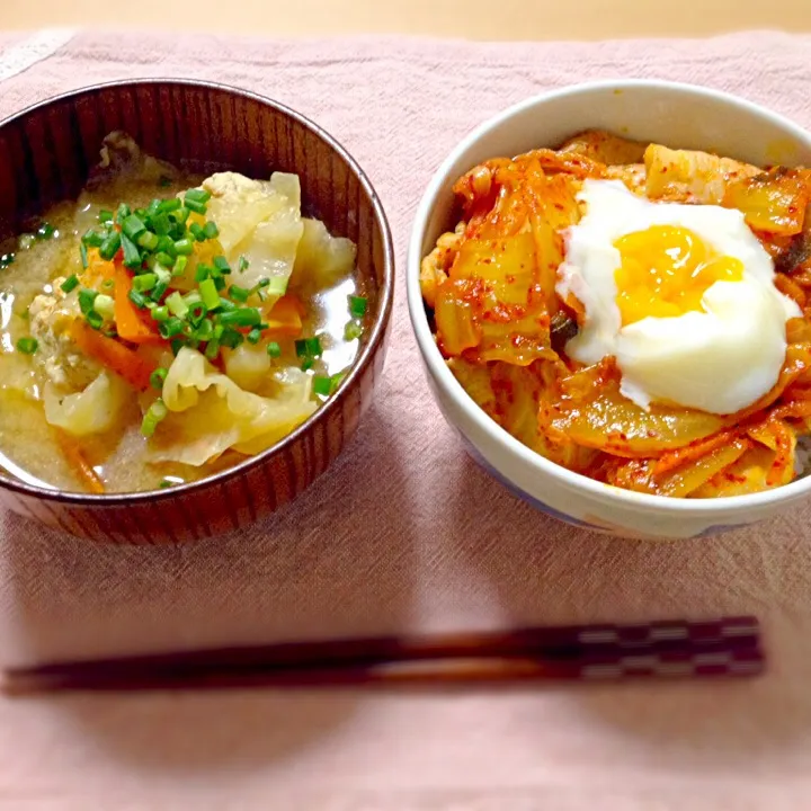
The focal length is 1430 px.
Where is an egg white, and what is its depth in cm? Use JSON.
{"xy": [688, 339], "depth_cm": 40.0}
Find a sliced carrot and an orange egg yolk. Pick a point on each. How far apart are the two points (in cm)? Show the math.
Sliced carrot: pixel (113, 355), depth: about 42.8 cm
Orange egg yolk: pixel (667, 273), depth: about 41.4 cm
Difference across the image: about 16.4 cm
Depth difference = 42.8 - 41.4 = 1.4 cm
Total distance = sqrt(difference across the image^2 + depth difference^2) = sqrt(16.4^2 + 1.4^2) = 16.5 cm
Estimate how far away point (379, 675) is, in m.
0.43
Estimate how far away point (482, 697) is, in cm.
43.3
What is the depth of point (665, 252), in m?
0.41
